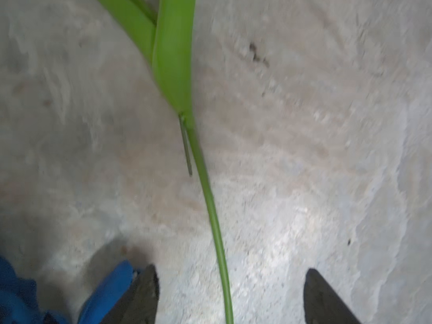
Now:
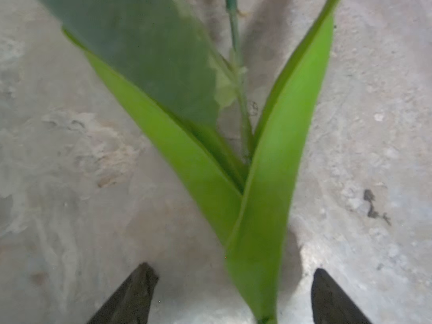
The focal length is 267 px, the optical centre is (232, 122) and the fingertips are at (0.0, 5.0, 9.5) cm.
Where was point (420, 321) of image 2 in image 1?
[294, 130]
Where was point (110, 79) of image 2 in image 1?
out of view
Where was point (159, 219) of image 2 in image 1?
[118, 65]
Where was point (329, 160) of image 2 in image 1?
[224, 24]
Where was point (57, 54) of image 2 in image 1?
out of view
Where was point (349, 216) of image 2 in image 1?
[240, 61]
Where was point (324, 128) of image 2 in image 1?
[220, 4]
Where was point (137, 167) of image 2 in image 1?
[102, 32]
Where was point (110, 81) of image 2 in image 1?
out of view
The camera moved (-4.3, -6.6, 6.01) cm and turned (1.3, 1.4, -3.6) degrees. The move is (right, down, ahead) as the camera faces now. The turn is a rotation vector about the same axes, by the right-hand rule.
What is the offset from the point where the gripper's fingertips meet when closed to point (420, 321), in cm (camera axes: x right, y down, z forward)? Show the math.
Same point in image 1: (294, 130)
Lens distortion: small
Corrected for the turn = (294, 130) rotated by (-1.3, -1.4, 3.6) degrees = (286, 140)
Disparity in y = 140 - 321 = -181 px
Pixels from centre = 140 - 122 = 18 px
Depth = (focal length × move down - pixels from centre × move ahead) / disparity = (267 × (-6.6) - 18 × 6.01) / (-181) = (-1762.2 - 108.18) / (-181) = -1870.38 / (-181) = 10.3 cm
Right of the camera ≈ 7.3 cm
Down from the camera ≈ 7.2 cm
Offset = (right, down, depth) - fingertips = (7.3, 7.2, 10.3) - (0.0, 5.0, 9.5) = (7.3, 2.2, 0.8) cm
Would closing now pinch that exact spot? no
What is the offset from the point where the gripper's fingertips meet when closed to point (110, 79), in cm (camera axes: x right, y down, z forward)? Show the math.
Same point in image 1: out of view, so can't triangulate
Depth by eye ≈ 8.8 cm
Right of the camera = (x - centre x) × depth / focal length = (110 - 232) × 8.8 / 267 = -4.0 cm
Down from the camera = (y - centre y) × depth / focal length = (79 - 122) × 8.8 / 267 = -1.4 cm
Offset = (right, down, depth) - fingertips = (-4.0, -1.4, 8.8) - (0.0, 5.0, 9.5) = (-4.0, -6.4, -0.7) cm
Would closing now pinch that exact spot? no
